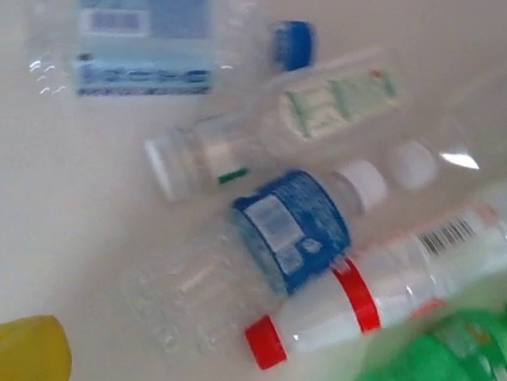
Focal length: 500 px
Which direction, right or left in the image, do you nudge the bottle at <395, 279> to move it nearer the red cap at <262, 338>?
left
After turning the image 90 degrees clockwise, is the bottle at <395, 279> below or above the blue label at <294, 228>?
below
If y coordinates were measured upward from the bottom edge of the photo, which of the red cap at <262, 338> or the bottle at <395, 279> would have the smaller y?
the red cap
